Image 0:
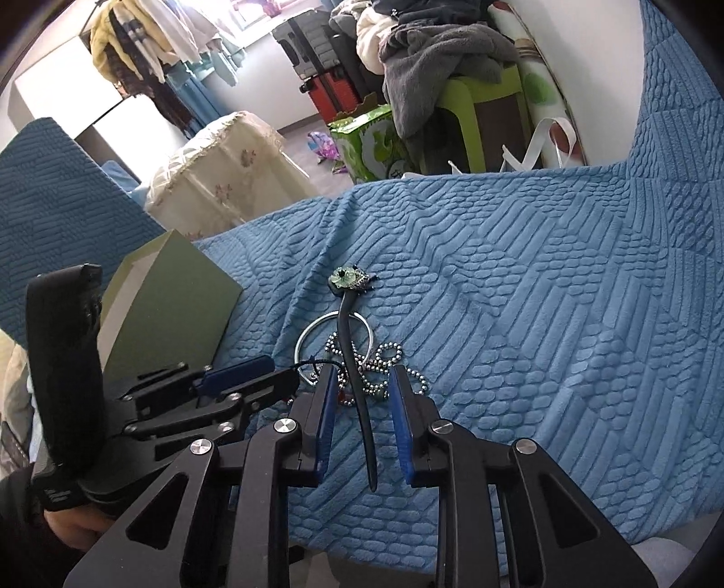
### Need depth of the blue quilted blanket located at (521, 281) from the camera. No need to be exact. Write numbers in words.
eighteen centimetres

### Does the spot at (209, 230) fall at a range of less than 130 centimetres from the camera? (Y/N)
Y

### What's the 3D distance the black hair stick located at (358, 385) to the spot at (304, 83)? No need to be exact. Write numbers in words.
one hundred sixty-five centimetres

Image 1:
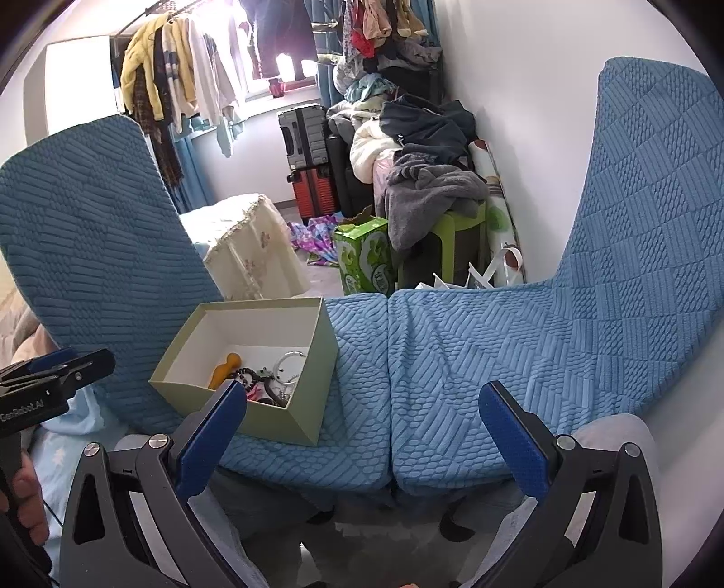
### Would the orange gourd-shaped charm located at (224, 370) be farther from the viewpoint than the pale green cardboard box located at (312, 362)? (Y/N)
Y

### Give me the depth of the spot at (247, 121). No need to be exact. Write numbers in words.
one hundred eighty-four centimetres

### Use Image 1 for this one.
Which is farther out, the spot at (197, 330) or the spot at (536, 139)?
the spot at (536, 139)

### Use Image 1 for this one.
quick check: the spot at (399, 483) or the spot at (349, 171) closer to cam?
the spot at (399, 483)

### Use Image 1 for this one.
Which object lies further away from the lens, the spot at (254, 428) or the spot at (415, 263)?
the spot at (415, 263)

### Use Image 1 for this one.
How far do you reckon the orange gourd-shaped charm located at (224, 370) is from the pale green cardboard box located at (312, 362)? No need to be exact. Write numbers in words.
twenty-one centimetres

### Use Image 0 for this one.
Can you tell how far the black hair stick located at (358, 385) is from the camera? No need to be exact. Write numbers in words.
seventeen centimetres

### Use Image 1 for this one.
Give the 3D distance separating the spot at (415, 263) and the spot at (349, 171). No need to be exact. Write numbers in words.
eighty centimetres

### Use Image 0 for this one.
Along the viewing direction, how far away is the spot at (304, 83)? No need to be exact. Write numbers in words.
one hundred eighteen centimetres

